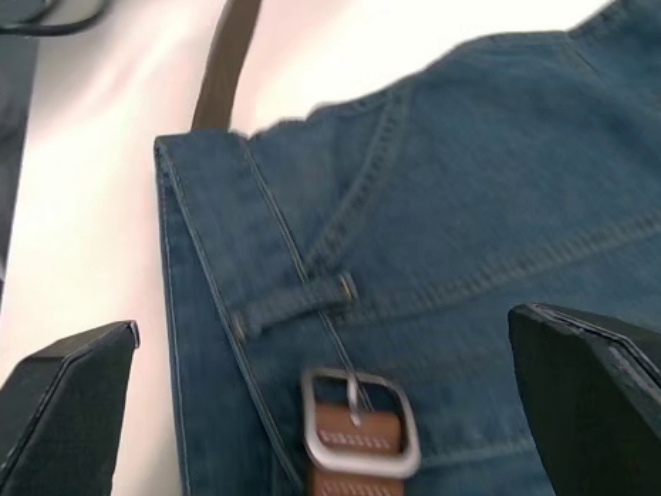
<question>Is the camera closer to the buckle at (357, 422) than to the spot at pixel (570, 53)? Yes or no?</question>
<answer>Yes</answer>
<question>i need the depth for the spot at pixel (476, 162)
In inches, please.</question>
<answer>11.5 inches</answer>
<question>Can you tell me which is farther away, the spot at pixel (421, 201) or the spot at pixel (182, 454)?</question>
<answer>The spot at pixel (421, 201)</answer>
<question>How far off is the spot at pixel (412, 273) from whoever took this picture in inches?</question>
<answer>10.0 inches</answer>
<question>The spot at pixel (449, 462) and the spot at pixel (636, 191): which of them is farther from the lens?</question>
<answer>The spot at pixel (636, 191)</answer>
